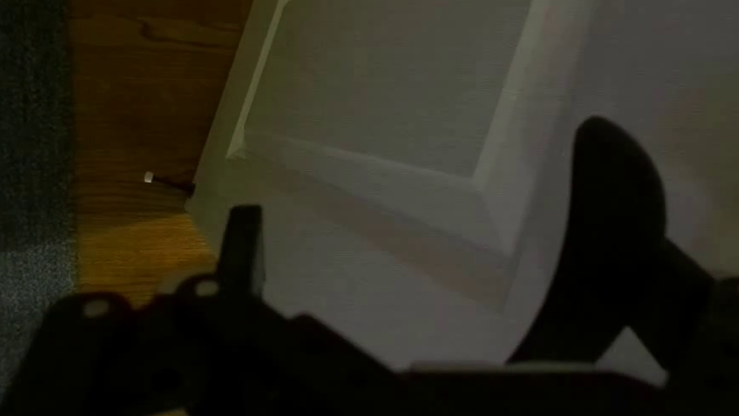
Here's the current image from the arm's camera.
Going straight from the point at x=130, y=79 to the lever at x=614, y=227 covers 37.9 inches.
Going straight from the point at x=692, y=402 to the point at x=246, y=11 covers 41.7 inches.
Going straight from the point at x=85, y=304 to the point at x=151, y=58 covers 38.4 inches.
